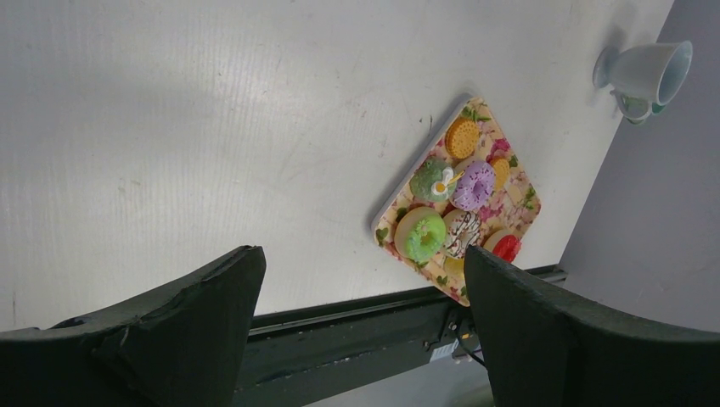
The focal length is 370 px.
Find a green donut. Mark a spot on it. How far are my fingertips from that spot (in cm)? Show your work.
Where the fingertips would meet: at (361, 253), depth ~ 14.9 cm
Green donut: at (428, 174), depth ~ 42.5 cm
Forward = object depth - fingertip depth = 42.5 - 14.9 = 27.6 cm
Right of the fingertips ~ 7.4 cm
Down from the fingertips ~ -5.7 cm
Straight-line distance = sqrt(forward**2 + right**2 + down**2) = sqrt(27.6**2 + 7.4**2 + (-5.7)**2) = 29.1 cm
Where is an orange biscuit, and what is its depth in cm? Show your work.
Pixel: (464, 133)
Edge pixels: (454, 157), (469, 119)
Size in pixels = sqrt((469 - 454)**2 + (157 - 119)**2) = 41 px
True size ~ 4.8 cm
Depth = focal length * true size / size in pixels = 370 * 4.8 / 41 = 43.3 cm
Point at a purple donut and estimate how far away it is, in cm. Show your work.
Pixel: (475, 184)
Edge pixels: (463, 209), (486, 162)
Size in pixels = sqrt((486 - 463)**2 + (209 - 162)**2) = 52 px
True size ~ 6.5 cm
Depth = focal length * true size / size in pixels = 370 * 6.5 / 52 = 46.2 cm
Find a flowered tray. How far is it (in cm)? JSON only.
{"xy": [509, 211], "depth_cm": 58.9}
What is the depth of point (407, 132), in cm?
41.3
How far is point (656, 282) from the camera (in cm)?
71.0
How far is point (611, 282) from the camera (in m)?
0.775
